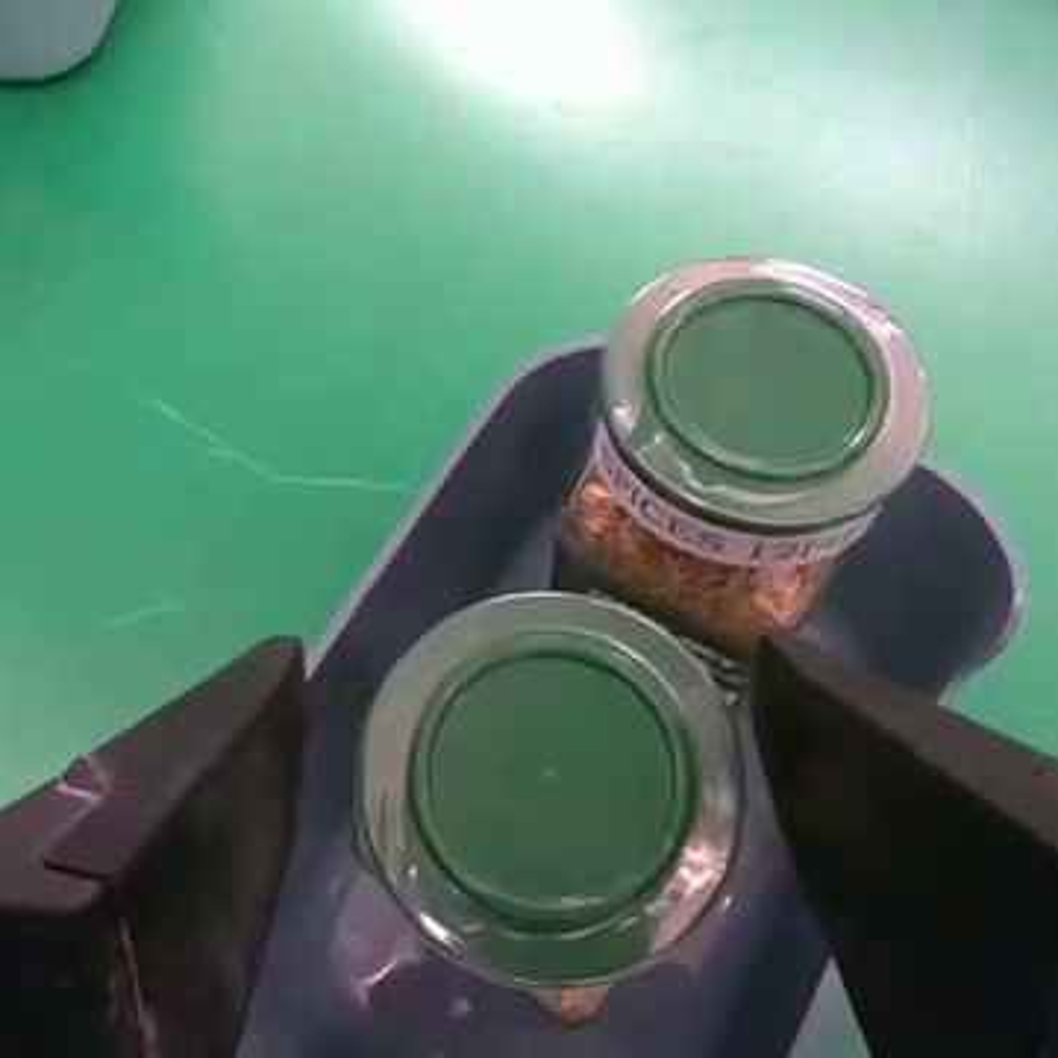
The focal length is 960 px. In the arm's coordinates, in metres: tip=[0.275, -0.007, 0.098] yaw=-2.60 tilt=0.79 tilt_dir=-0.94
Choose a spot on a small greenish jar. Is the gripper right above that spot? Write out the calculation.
Small greenish jar: pixel (548, 780)
Spot straight below the gripper: (553, 704)
Error right in the image ≈ -0.001 m
Error up in the image ≈ -0.010 m
Image right, in the arm's axes = (cos(yaw), sin(yaw)) = (cos(-2.60), sin(-2.60)) = (-0.857, -0.516)
Image up, in the arm's axes = (-sin(yaw), cos(yaw)) = (0.516, -0.857)
Move = error right * image right + error up * image up = -0.001 * (-0.857, -0.516) + (-0.010) * (0.516, -0.857) = (-0.004, 0.009) m
Target = tip + move = (0.275, -0.007) + (-0.004, 0.009) = (0.271, 0.002) m
Length of the move = sqrt((-0.004)^2 + 0.009^2) = 0.010 m
Lined up (within 0.02 m)? 0.010 < 0.02, so yes
